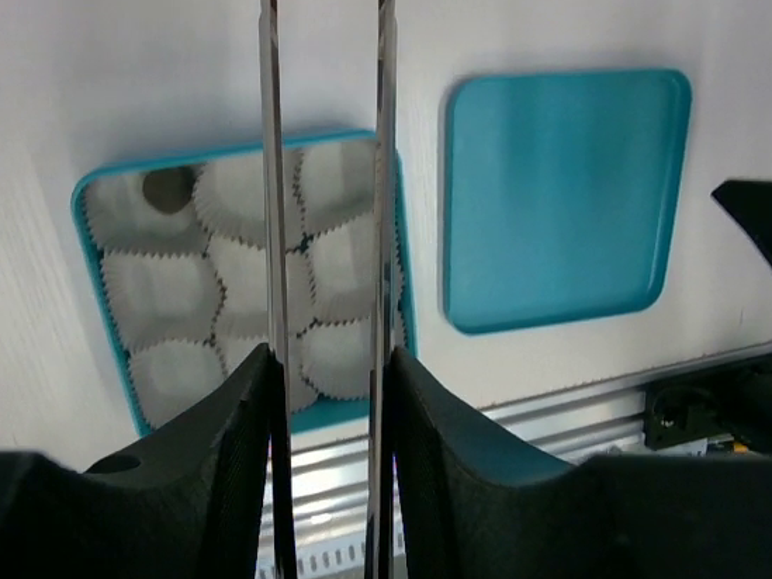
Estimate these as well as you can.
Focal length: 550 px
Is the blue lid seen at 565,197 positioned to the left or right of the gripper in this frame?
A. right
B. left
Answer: A
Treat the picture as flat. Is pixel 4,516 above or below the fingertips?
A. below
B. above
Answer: A
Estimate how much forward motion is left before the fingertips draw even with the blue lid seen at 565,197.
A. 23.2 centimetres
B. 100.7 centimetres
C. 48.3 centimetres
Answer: A
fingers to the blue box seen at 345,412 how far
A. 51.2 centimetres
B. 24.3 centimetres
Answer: B
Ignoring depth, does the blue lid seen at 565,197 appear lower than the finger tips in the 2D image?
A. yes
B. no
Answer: B
